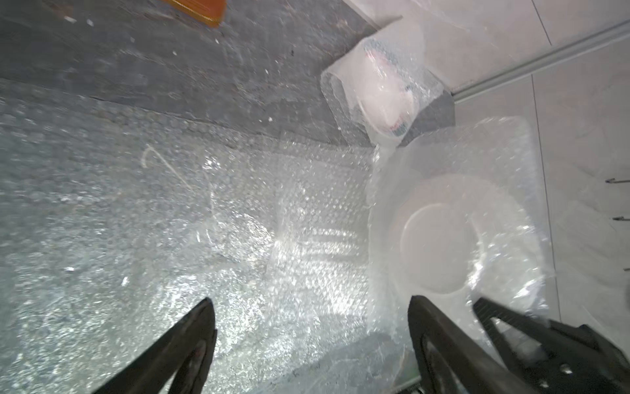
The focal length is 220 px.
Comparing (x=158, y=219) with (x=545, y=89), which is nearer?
(x=158, y=219)

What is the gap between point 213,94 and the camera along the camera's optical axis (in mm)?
282

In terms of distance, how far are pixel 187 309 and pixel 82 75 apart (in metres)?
0.245

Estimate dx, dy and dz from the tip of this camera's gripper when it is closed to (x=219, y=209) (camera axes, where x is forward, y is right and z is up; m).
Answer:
(0.175, -0.116, 0.030)

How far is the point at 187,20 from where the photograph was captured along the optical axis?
0.274 meters

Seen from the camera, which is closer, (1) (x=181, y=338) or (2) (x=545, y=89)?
(1) (x=181, y=338)

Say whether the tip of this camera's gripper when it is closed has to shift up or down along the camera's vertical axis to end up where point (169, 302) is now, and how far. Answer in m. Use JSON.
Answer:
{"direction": "down", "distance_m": 0.059}

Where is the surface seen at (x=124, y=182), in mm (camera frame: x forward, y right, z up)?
(222, -191, 9)

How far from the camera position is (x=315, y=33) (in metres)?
0.398

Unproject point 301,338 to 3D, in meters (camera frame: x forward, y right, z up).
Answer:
(0.314, -0.018, -0.195)

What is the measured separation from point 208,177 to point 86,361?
188 millimetres

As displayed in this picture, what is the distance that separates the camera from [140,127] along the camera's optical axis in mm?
234

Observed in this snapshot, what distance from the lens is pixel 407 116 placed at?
1.623ft

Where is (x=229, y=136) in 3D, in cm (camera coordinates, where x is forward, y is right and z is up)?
(28.7, -11.0, 6.8)

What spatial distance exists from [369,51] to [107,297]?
20.46 inches

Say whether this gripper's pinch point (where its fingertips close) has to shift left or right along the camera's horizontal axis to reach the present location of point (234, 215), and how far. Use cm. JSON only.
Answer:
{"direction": "left", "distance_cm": 10.0}

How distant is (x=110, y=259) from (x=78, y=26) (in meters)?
0.217

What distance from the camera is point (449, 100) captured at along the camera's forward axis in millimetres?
714

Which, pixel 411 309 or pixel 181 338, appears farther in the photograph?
pixel 411 309

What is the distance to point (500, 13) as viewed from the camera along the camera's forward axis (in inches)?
19.65

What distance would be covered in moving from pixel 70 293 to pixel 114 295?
3.1 cm

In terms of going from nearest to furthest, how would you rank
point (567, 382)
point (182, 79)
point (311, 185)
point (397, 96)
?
point (567, 382), point (182, 79), point (311, 185), point (397, 96)

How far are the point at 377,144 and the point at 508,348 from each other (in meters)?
0.352

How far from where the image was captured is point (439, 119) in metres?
0.654

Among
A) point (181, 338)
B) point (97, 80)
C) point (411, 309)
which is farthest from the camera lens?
point (97, 80)

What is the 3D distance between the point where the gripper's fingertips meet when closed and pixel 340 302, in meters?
0.293

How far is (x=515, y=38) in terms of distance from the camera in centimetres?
55.4
